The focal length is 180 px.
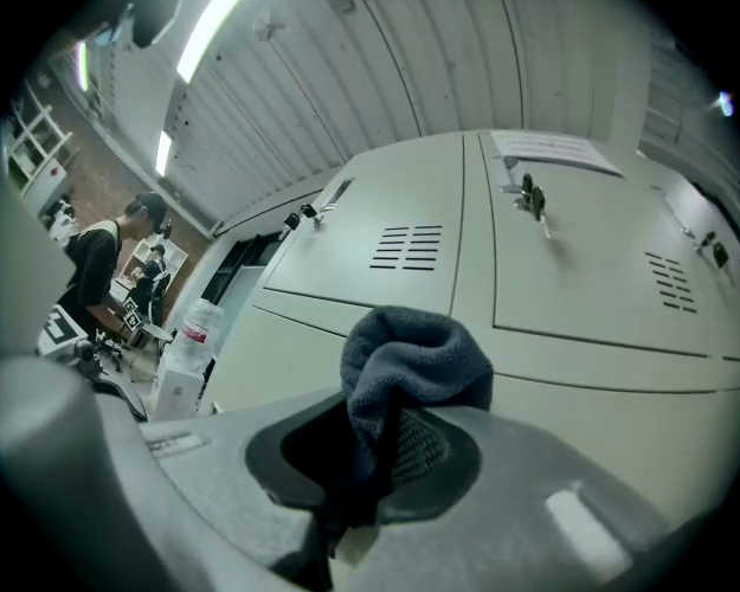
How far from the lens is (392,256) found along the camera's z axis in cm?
18.0

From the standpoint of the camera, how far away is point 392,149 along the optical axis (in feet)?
1.179

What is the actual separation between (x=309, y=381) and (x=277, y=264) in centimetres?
20.9

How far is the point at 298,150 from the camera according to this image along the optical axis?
145.5cm

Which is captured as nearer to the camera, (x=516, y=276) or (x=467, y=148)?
(x=516, y=276)

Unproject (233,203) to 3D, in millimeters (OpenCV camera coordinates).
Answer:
(-2372, -1627, 2464)

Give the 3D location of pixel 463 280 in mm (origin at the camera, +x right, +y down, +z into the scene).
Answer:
(76, -13, 136)

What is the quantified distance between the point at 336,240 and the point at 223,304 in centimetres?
288.2

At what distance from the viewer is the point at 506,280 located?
0.120 meters

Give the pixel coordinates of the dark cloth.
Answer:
(410, 355)

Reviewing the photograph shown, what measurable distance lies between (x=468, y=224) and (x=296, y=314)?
208mm

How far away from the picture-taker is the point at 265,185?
1.975 meters

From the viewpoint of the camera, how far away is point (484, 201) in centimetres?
16.7

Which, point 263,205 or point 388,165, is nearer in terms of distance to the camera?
point 388,165

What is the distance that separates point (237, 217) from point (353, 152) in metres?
2.670

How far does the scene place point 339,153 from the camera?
1404 mm

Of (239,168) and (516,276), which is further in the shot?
(239,168)

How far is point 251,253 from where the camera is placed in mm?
2549
